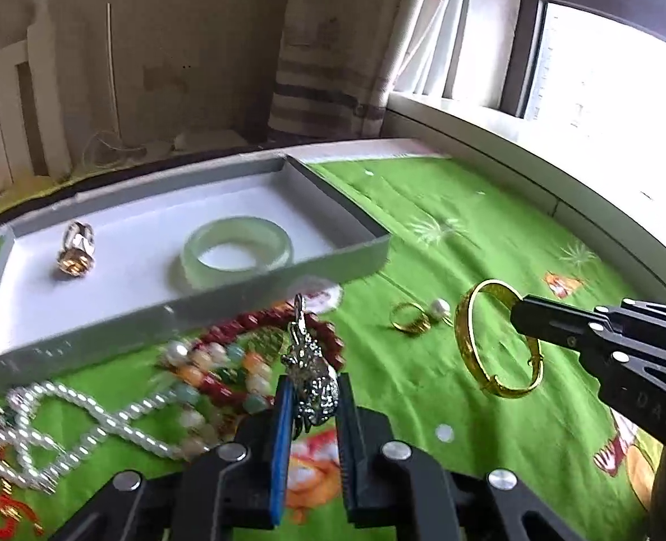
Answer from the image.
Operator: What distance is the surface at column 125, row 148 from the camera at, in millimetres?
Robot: about 795mm
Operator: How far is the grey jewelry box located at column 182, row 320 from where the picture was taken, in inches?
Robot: about 7.0in
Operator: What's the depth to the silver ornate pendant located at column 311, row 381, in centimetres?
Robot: about 11.3cm
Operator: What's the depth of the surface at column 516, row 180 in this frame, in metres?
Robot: about 0.447m
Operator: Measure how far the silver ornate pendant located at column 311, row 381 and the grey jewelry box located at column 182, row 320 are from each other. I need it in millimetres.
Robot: about 100mm
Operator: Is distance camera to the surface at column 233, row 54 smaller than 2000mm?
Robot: yes
